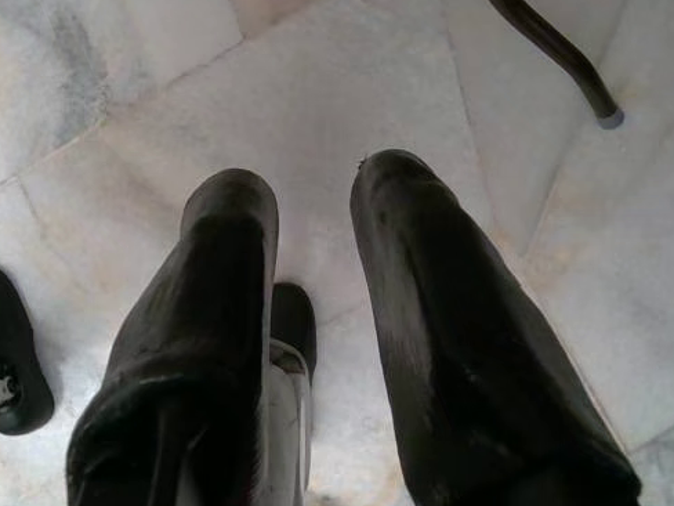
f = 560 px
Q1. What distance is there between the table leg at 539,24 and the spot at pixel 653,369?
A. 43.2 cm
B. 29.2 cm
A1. A.

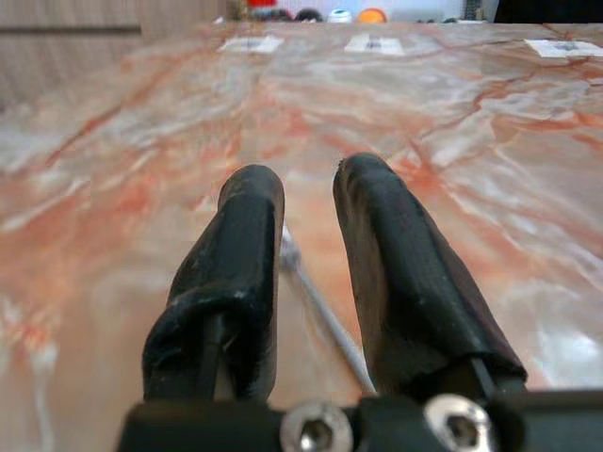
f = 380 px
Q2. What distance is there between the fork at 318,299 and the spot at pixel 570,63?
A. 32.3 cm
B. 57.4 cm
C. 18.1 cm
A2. B.

